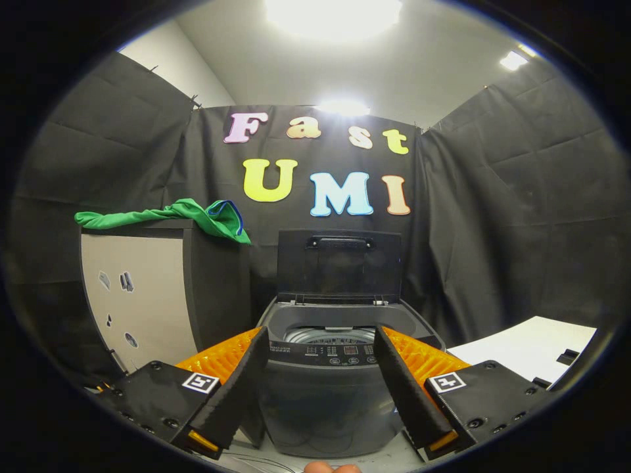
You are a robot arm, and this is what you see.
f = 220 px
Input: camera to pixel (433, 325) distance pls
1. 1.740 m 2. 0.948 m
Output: 2
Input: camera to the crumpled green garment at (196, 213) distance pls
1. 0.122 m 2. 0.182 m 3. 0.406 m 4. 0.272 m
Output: 4
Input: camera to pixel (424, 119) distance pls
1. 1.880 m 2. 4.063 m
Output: 1
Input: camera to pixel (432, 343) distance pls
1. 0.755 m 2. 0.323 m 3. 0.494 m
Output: 2
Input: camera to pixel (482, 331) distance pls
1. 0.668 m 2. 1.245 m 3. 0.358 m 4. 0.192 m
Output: 1
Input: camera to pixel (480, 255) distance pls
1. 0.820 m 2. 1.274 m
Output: 1
